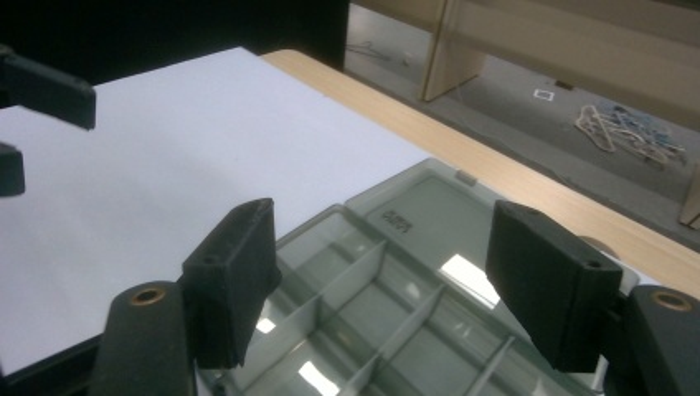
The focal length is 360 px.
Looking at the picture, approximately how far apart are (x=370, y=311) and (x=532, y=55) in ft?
4.977

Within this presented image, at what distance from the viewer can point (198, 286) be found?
0.220 ft

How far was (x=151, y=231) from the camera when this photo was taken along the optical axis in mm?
288

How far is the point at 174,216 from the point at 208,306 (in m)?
0.263

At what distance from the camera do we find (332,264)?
10.87 inches

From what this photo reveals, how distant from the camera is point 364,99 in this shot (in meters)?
0.513

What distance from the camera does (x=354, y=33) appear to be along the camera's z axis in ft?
7.946

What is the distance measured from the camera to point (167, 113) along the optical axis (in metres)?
0.409

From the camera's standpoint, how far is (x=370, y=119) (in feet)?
1.568

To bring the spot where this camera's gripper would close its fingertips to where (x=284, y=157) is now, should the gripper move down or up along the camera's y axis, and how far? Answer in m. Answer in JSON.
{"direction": "up", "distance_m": 0.051}

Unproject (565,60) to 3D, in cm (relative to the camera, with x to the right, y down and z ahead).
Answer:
(82.1, -52.7, 134.6)

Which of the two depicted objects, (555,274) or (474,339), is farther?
(474,339)

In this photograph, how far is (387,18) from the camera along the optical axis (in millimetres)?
2670

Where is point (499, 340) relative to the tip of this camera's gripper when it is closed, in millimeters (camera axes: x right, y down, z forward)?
(79, 75, 96)

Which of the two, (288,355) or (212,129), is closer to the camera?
(288,355)

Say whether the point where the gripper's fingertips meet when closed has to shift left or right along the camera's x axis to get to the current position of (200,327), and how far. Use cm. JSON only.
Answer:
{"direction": "left", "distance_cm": 3.8}

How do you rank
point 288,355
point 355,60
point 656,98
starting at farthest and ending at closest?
point 355,60 > point 656,98 > point 288,355

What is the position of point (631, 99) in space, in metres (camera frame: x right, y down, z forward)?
(1.006, -0.354, 1.264)

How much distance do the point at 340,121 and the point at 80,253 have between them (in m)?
0.284

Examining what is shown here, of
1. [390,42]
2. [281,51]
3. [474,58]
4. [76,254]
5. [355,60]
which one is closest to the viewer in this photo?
[76,254]

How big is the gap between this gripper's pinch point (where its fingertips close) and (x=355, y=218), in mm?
151

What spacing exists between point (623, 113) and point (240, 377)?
7.562ft

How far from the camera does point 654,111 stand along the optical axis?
1.235 m

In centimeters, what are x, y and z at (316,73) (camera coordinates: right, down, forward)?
(-5.1, -19.8, 56.3)

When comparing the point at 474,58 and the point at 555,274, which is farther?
the point at 474,58

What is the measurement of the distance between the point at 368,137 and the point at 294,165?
0.097 meters

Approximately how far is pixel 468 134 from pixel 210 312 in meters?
1.714
